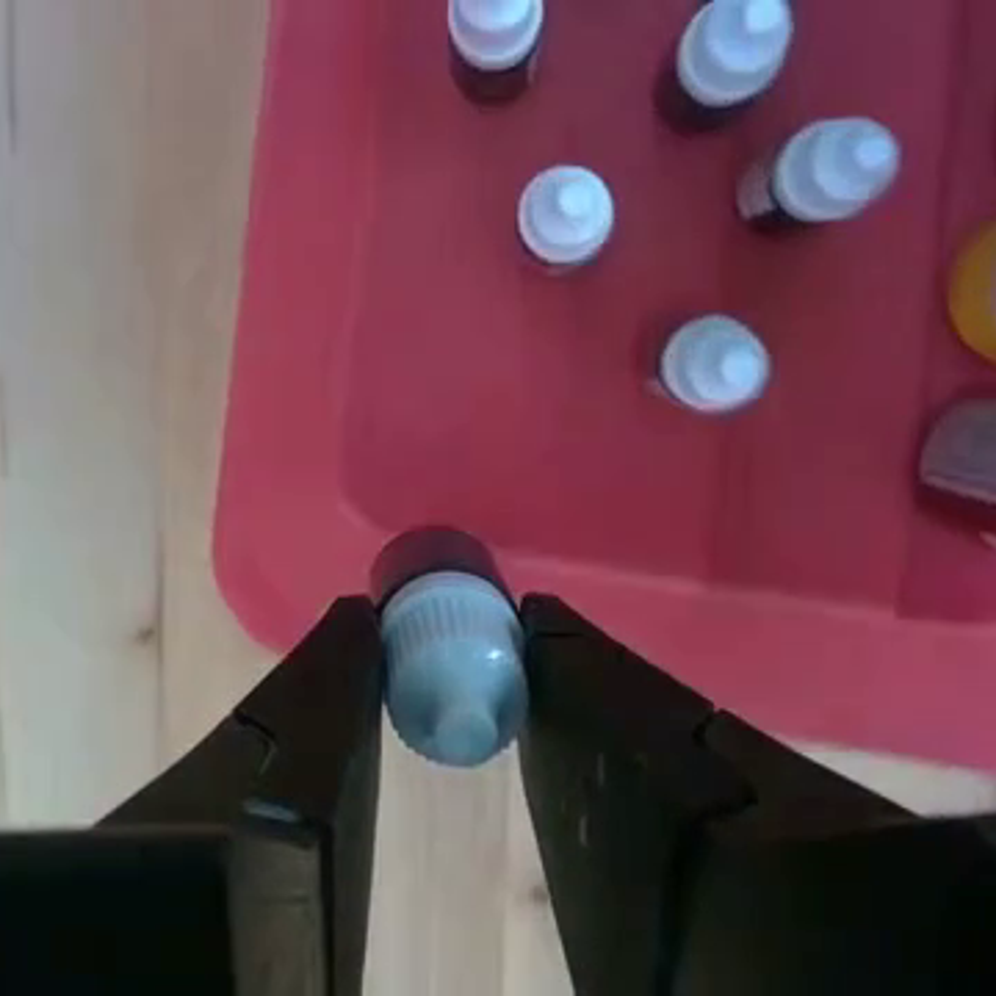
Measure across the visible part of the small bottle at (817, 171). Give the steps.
Real span ≈ 1.8 cm
Edges: (809, 125), (826, 223)
Span in pixels = √((826 - 809)² + (223 - 125)²) = 99 px
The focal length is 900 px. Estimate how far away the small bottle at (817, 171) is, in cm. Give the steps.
Depth = focal length · real span / span in pixels = 900 · 1.8 / 99 = 16.4 cm
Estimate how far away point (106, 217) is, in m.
0.21
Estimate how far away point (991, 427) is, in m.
0.18
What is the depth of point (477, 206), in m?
0.20
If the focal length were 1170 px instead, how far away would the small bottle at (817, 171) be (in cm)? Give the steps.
Depth = focal length · real span / span in pixels = 1170 · 1.8 / 99 = 21.3 cm
